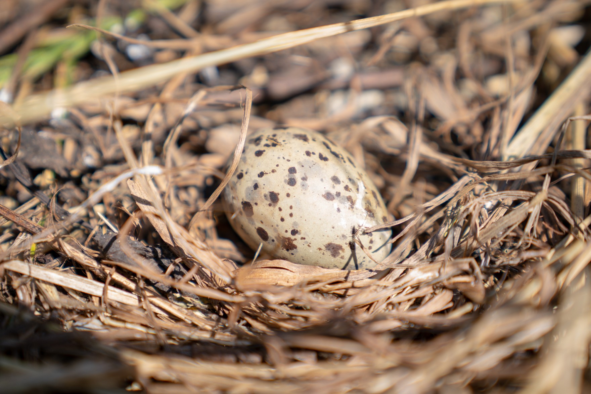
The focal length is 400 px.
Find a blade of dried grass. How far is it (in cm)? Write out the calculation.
Position in the image: (133, 286)
Edges: (58, 241), (211, 328)
Size in pixels = √((211 − 58)² + (328 − 241)²) = 176 px
Actual size ≈ 3.6 cm
Distance = focal length × actual size ÷ size in pixels = 400 × 3.6 ÷ 176 = 8.2 cm
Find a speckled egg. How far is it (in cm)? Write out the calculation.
Position in the image: (306, 201)
Edges: (230, 158), (389, 251)
Size in pixels = √((389 − 230)² + (251 − 158)²) = 184 px
Actual size ≈ 4.1 cm
Distance = focal length × actual size ÷ size in pixels = 400 × 4.1 ÷ 184 = 8.9 cm
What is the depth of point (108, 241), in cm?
8.3
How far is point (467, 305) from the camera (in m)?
0.08
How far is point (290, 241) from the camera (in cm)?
8.8
